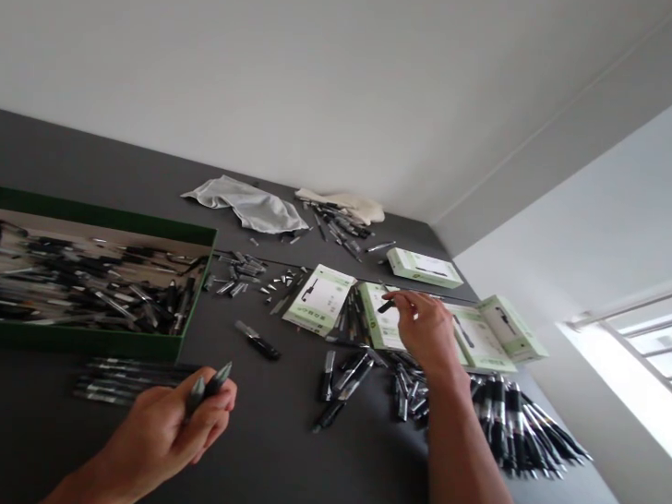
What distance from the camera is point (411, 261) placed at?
63.3 centimetres

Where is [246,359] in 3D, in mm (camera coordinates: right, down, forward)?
(-114, 183, 341)

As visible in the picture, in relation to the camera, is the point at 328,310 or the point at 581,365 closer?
the point at 328,310

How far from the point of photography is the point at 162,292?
344 millimetres

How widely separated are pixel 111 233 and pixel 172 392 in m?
0.38

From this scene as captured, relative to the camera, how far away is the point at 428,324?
37.0 centimetres

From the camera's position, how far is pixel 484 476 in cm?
27.1

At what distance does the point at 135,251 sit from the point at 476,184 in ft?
2.80

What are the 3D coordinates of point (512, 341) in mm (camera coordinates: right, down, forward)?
(294, 201, 513)

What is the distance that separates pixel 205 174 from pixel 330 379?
0.66 metres

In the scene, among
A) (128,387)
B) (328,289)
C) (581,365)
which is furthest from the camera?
(581,365)

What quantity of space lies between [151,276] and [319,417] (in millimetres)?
326

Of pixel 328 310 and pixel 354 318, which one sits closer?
pixel 328 310

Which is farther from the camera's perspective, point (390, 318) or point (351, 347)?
point (390, 318)

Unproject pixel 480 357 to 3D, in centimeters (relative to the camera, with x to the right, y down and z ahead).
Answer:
(22.4, 22.0, 46.6)

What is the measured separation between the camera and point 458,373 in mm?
327

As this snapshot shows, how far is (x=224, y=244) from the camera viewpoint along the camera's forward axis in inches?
19.34

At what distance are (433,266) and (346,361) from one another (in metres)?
0.38

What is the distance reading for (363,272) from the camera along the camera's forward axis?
1.894 feet

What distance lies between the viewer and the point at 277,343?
0.37 m

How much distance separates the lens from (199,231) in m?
0.38

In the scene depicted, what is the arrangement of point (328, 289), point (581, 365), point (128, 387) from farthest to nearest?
point (581, 365) > point (328, 289) > point (128, 387)

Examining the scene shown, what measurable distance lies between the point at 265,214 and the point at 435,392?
492 millimetres
